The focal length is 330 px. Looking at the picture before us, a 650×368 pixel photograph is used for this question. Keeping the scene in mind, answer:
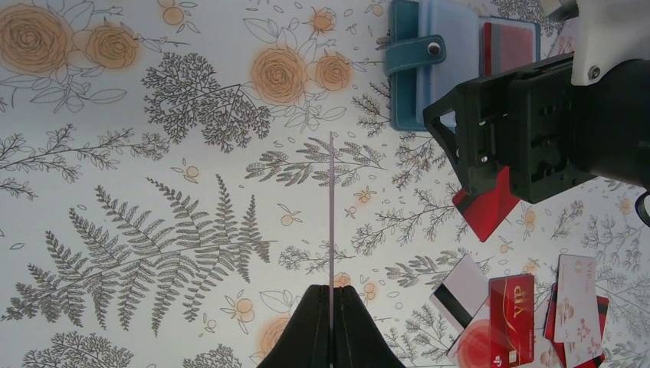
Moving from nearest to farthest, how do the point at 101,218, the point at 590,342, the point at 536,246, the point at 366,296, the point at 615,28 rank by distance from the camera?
the point at 615,28 → the point at 101,218 → the point at 366,296 → the point at 536,246 → the point at 590,342

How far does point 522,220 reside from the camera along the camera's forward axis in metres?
0.31

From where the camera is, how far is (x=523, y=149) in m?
0.16

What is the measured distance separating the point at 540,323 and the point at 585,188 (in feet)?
0.47

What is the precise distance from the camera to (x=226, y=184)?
229mm

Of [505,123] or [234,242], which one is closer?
[505,123]

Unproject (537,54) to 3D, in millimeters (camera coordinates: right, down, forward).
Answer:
(195, -118, 303)

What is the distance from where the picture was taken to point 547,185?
0.17 m

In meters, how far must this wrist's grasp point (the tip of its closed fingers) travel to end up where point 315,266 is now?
0.16

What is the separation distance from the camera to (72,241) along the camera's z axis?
20.1 centimetres

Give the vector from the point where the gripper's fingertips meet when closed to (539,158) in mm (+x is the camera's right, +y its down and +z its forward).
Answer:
(104, -47, 69)

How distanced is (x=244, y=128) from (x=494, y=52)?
22.1 centimetres

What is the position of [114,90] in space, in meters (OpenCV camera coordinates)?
(-0.133, -0.058, 0.207)

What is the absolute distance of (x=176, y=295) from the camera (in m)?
0.22

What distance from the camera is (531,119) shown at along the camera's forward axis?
0.16 m

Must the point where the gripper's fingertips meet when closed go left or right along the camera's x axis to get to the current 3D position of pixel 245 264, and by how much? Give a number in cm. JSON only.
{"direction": "left", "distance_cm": 5.9}

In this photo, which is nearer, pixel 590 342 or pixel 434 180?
pixel 434 180

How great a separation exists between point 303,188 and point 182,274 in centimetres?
10.1

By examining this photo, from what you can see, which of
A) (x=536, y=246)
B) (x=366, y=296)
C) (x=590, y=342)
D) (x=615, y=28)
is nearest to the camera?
(x=615, y=28)

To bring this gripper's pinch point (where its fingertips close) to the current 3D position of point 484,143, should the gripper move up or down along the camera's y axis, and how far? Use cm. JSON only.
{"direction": "up", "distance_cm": 5.6}

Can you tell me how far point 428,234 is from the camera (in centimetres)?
28.1

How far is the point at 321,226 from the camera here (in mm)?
251

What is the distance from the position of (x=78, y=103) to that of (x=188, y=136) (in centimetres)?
6.5

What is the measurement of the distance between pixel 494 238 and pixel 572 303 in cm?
12.1

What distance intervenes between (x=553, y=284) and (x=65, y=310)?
0.41 meters

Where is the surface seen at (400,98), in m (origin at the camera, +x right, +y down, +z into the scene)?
(0.058, -0.066, 0.258)
